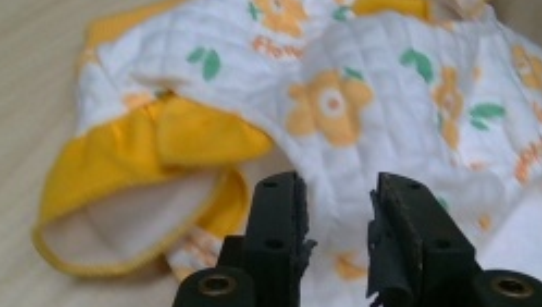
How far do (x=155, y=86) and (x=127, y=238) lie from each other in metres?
0.056

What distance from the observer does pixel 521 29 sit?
0.243 metres

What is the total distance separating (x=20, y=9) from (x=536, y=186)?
238mm

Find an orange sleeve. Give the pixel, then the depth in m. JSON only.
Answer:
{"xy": [146, 183], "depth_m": 0.159}

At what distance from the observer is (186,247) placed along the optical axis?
0.538 feet

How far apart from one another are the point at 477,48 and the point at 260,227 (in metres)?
0.155

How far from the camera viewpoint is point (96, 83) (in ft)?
0.592

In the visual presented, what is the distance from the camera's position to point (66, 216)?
0.545 ft

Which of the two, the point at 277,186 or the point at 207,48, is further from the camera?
the point at 207,48

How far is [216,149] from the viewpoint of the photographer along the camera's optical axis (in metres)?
0.157

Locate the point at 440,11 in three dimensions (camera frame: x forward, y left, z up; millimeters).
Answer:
(218, -78, 65)

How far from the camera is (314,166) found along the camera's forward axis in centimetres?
14.1

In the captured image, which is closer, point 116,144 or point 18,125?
point 116,144

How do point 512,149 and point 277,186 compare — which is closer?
point 277,186

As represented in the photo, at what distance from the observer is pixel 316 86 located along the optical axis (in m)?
0.159

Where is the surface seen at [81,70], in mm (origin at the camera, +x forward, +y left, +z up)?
(187, 72, 31)

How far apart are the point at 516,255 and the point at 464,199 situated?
37 millimetres

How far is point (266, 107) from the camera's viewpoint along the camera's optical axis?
0.540 ft
